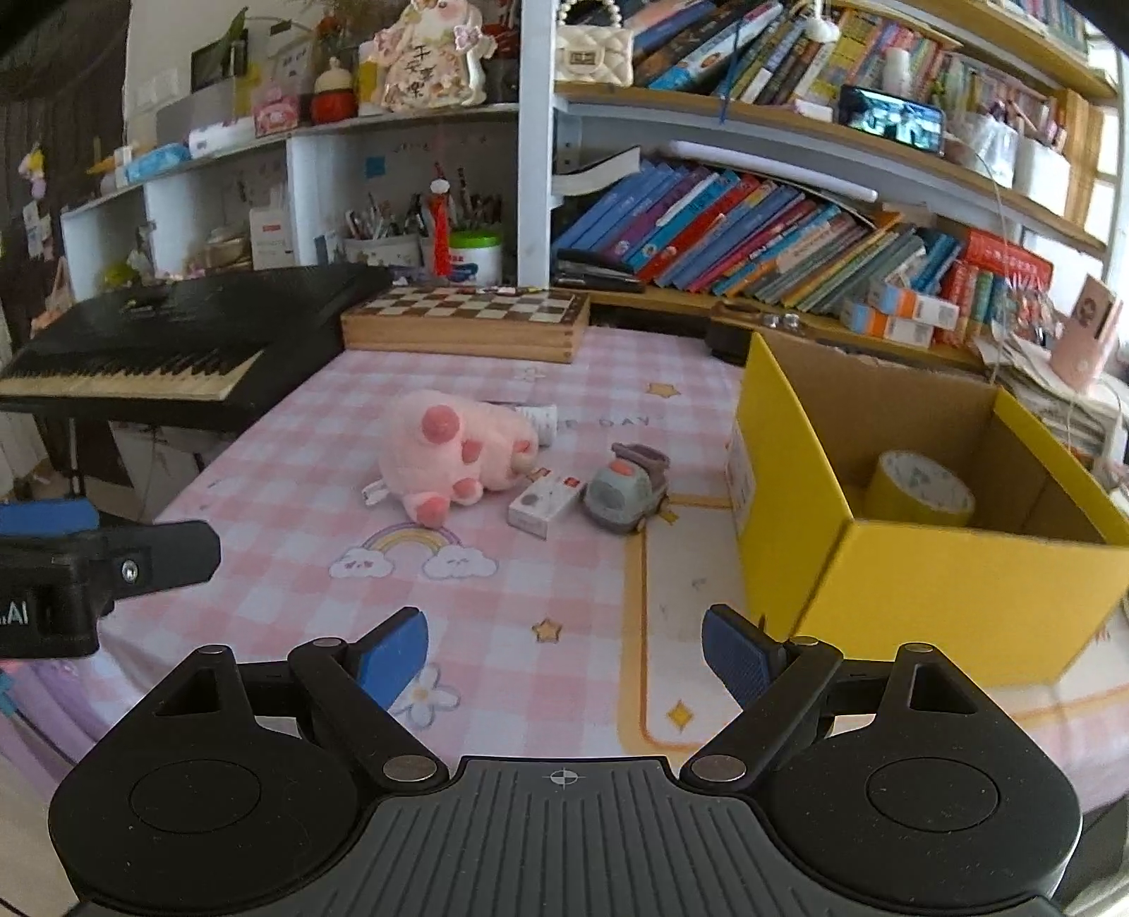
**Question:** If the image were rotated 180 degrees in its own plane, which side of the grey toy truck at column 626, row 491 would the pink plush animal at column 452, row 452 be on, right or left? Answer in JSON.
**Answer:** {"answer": "right"}

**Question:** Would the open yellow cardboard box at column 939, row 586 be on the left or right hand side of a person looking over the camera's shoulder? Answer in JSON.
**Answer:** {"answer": "right"}

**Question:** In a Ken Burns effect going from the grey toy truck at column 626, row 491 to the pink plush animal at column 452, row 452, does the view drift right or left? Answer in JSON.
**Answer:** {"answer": "left"}

